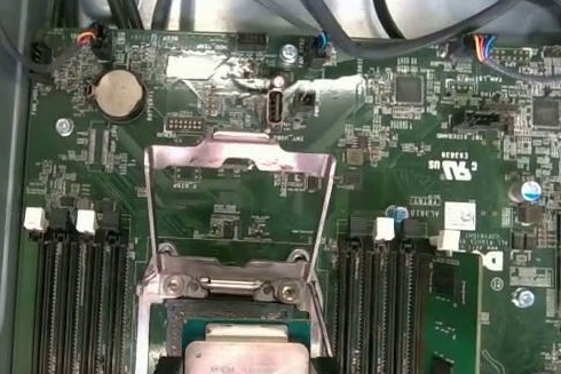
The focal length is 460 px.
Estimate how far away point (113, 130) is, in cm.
19.4
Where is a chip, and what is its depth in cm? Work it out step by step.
Pixel: (546, 108)
Edge pixels: (546, 98), (546, 127)
Apparent size = 127 - 98 = 29 px
True size ≈ 1.2 cm
Distance from the camera = focal length · true size / apparent size = 460 · 1.2 / 29 = 19.0 cm
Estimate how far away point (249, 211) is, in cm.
19.1
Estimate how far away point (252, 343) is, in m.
0.156
